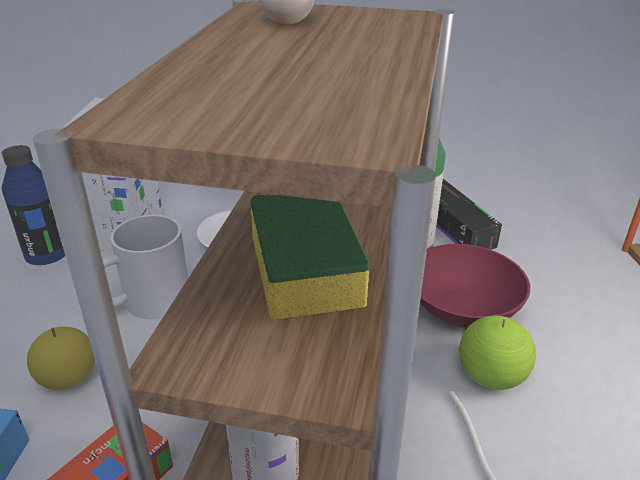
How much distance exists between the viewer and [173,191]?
90.1 centimetres

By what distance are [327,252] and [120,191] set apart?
405mm

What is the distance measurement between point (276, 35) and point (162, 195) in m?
0.538

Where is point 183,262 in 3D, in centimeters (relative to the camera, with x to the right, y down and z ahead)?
(-15.0, 2.5, 66.1)

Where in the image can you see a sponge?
[307,256]

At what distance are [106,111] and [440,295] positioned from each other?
491mm

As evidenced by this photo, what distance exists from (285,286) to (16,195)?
45.2 cm

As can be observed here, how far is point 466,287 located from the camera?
2.326 feet

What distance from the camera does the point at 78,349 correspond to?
56.1 centimetres

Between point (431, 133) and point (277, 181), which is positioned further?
point (431, 133)

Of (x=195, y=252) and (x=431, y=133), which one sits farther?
(x=195, y=252)

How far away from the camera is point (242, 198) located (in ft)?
1.762

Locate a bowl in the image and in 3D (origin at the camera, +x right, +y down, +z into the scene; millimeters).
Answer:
[471, 284], at (179, 53, 711)

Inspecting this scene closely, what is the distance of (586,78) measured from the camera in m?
1.330

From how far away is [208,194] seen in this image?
0.895 meters

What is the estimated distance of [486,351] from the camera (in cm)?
55.2

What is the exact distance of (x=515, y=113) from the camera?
3.810ft

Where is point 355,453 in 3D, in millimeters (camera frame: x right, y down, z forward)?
(30, 179, 504)

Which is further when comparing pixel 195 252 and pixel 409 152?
pixel 195 252
